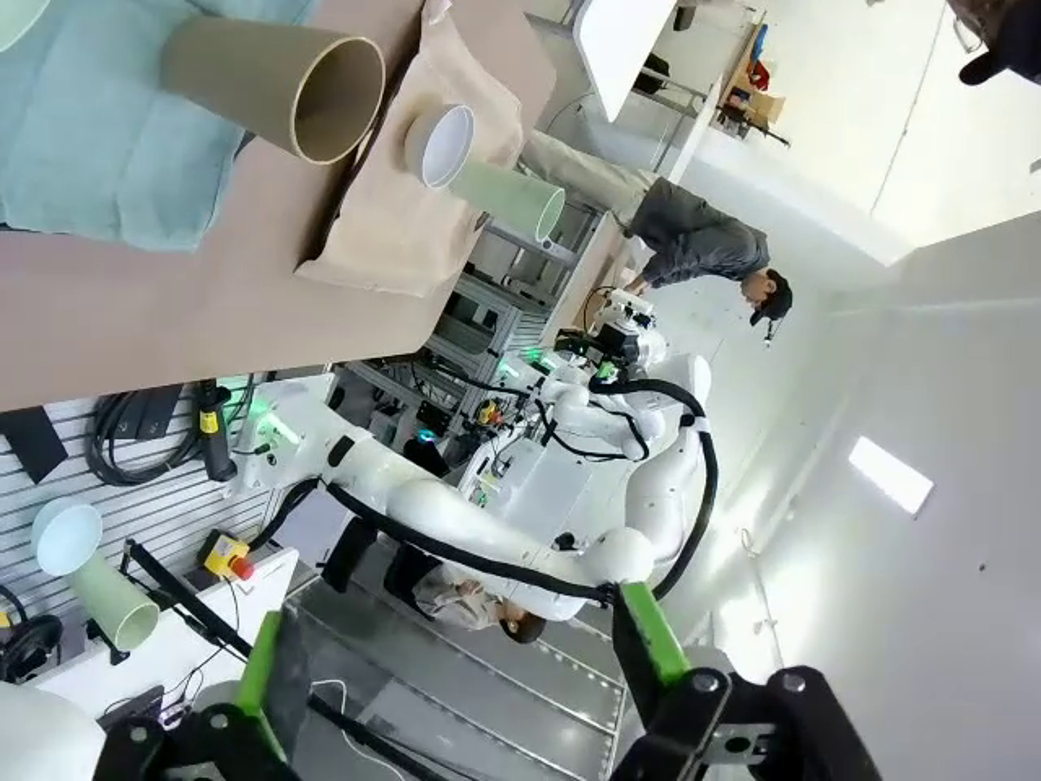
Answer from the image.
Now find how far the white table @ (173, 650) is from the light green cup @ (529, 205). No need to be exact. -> Around 100 cm, point to point.
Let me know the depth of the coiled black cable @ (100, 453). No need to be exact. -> Around 64 cm.
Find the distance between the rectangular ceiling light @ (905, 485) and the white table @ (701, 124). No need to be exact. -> approx 230 cm
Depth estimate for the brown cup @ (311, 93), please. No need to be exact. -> The brown cup @ (311, 93) sits about 37 cm away.
